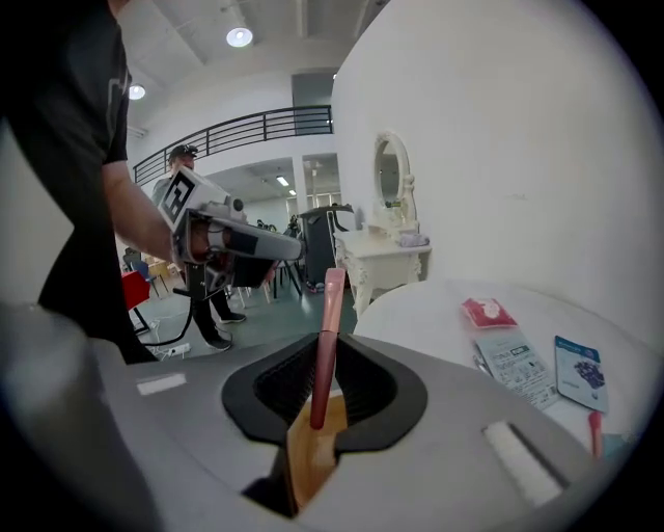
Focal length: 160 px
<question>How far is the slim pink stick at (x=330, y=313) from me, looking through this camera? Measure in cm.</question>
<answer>10.8 centimeters</answer>
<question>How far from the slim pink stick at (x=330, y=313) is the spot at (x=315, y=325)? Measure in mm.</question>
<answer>1417 millimeters</answer>
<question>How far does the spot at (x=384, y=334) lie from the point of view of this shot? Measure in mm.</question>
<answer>263 millimeters</answer>
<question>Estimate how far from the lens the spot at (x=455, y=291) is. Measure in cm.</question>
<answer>35.3 centimeters</answer>
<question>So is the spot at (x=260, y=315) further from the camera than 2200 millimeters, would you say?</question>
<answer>no</answer>
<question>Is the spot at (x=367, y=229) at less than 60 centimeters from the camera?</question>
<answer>no</answer>
